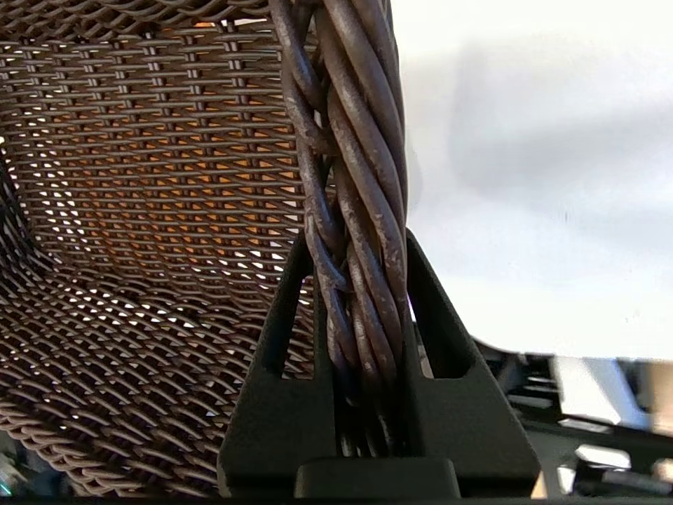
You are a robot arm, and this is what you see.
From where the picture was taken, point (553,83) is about 12.4 in away.
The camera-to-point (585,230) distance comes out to 13.1 in.
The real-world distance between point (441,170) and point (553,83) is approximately 3.9 in.
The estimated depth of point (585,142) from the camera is 12.4 in.
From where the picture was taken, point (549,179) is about 13.2 in away.
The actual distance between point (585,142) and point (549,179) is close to 1.3 in.
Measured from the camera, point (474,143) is 13.9 in away.
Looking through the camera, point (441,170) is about 14.8 in away.
